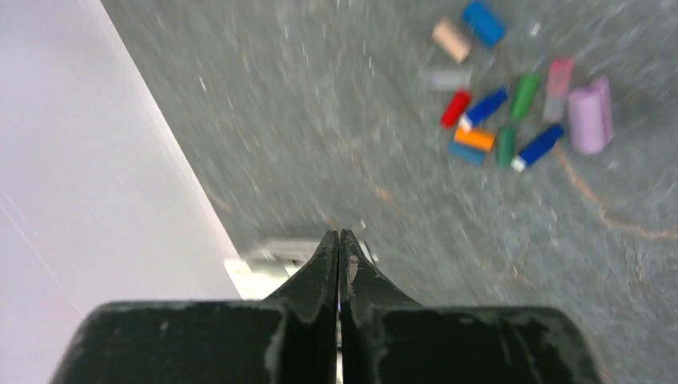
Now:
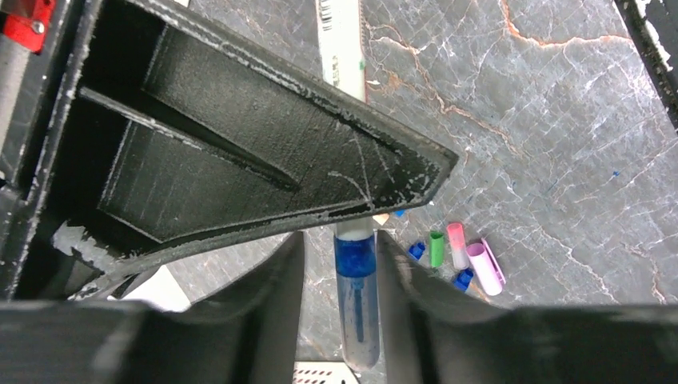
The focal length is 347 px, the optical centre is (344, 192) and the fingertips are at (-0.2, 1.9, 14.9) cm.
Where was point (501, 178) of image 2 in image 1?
out of view
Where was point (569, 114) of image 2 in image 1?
out of view
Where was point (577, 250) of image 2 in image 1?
out of view
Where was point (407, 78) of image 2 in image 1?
out of view
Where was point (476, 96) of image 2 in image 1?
out of view
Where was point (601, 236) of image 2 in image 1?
out of view
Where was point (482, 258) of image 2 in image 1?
[592, 100]
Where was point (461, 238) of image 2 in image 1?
[566, 78]
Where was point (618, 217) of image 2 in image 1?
out of view
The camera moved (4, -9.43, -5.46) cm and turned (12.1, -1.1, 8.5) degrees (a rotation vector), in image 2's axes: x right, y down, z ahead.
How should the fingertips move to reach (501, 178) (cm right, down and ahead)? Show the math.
Match in image 1: out of view, so can't triangulate
Depth ≈ 25.8 cm
Right of the camera = (x − centre x) × depth / focal length = (501 − 344) × 25.8 / 347 = 11.7 cm
Down from the camera = (y − centre y) × depth / focal length = (178 − 192) × 25.8 / 347 = -1.0 cm
From the fingertips = (right, down, depth) − fingertips = (11.7, -1.0, 25.8) − (-0.2, 1.9, 14.9) = (11.9, -2.9, 10.9) cm
Between the fingers? no
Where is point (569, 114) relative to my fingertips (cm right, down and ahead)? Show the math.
Match in image 1: out of view, so can't triangulate
Depth ≈ 22.0 cm
Right of the camera ≈ 14.5 cm
Down from the camera ≈ -5.1 cm
From the fingertips = (right, down, depth) − fingertips = (14.5, -5.1, 22.0) − (-0.2, 1.9, 14.9) = (14.7, -7.0, 7.1) cm
Between the fingers? no
